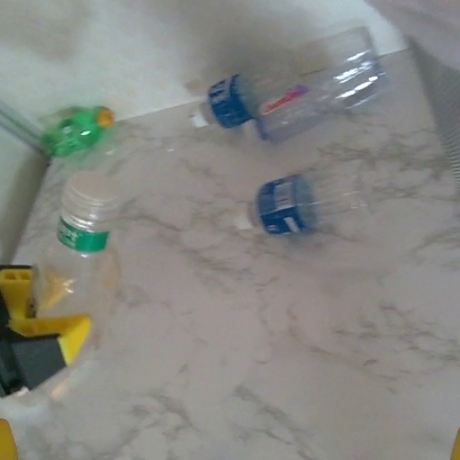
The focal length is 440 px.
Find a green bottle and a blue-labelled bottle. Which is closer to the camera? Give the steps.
Green bottle: at (78, 132), depth ≈ 79.9 cm
Blue-labelled bottle: at (282, 109), depth ≈ 54.6 cm
Compare the depths: 54.6 < 79.9
Closer: blue-labelled bottle
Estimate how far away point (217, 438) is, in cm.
48.3
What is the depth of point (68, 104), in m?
0.813
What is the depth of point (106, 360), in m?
0.614
